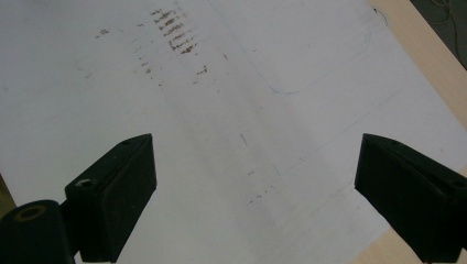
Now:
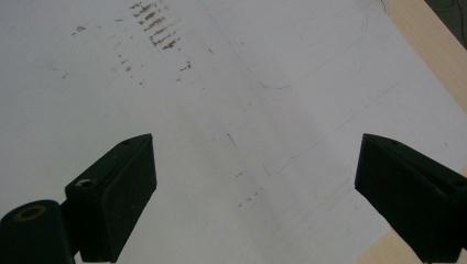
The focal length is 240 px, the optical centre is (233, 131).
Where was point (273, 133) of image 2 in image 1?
[283, 135]
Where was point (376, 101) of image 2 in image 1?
[378, 108]
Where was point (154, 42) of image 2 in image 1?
[173, 46]
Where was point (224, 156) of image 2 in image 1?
[236, 155]
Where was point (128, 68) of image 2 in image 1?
[148, 70]
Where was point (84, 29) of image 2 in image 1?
[107, 32]
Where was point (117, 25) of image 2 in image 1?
[138, 30]
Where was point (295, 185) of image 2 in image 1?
[302, 184]
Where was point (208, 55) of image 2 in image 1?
[223, 60]
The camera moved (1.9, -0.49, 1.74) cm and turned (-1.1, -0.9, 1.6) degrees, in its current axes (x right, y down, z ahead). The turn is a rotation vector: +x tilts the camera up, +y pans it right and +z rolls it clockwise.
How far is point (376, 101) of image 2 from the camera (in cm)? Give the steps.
In image 1: (378, 108)
Lens distortion: small
With the camera's turn undone = (378, 108) rotated by (1.1, 0.9, -1.6) degrees = (383, 99)
Disparity in x = 383 - 376 = 7 px, too small to triangulate
Estimated depth ≈ 29.1 cm
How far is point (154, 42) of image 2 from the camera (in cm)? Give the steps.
In image 1: (173, 46)
Lens distortion: small
With the camera's turn undone = (173, 46) rotated by (1.1, 0.9, -1.6) degrees = (174, 43)
Disparity in x = 174 - 154 = 20 px
Pixels from centre = 174 - 233 = -59 px
Depth = (focal length · move right - pixels from centre · move ahead) / disparity = (240 · 1.9 - (-59) · 1.74) / 20 = (456 - (-102.66)) / 20 = 558.66 / 20 = 27.9 cm
